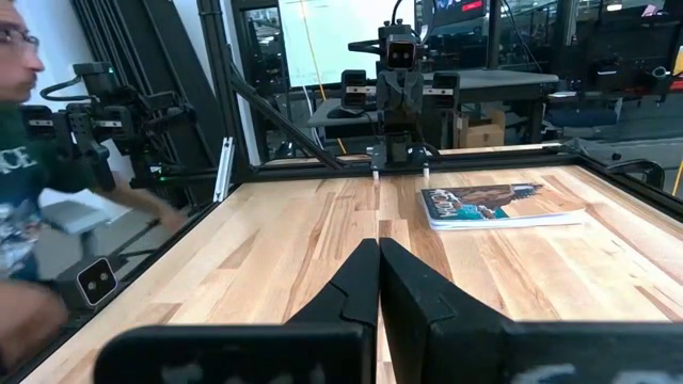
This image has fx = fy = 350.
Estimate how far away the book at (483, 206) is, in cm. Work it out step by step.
Physical size ≈ 24.4 cm
Edges: (425, 210), (580, 201)
Apparent size = sqrt((580 - 425)^2 + (210 - 201)^2) = 155 px
Distance = focal length * physical size / apparent size = 350 * 24.4 / 155 = 55.1 cm
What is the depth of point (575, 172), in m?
0.657
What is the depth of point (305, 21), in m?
2.919
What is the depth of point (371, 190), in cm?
67.3
